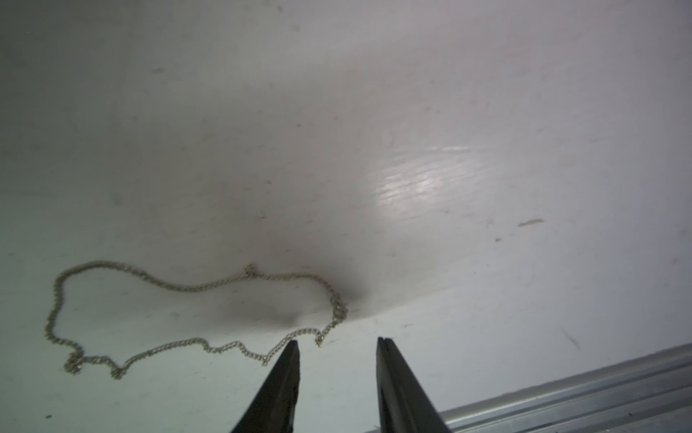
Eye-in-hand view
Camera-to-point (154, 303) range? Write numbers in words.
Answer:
Nine centimetres.
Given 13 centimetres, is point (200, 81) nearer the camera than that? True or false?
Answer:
True.
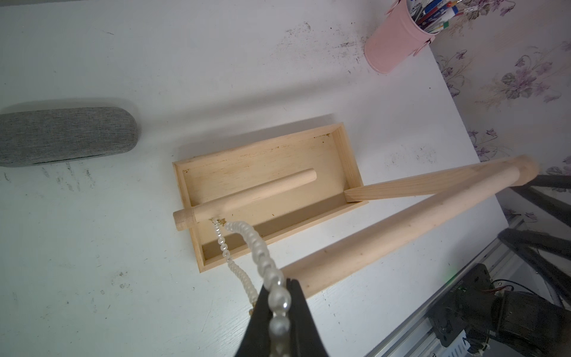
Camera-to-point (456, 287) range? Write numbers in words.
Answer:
Forty-four centimetres.
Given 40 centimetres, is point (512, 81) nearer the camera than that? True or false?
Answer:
False.
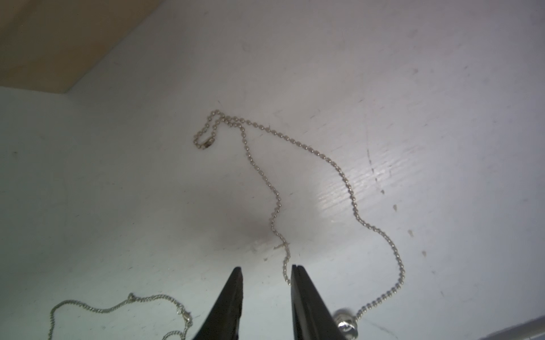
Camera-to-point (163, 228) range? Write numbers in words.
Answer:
Twelve centimetres.
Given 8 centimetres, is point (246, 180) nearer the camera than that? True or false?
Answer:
False.
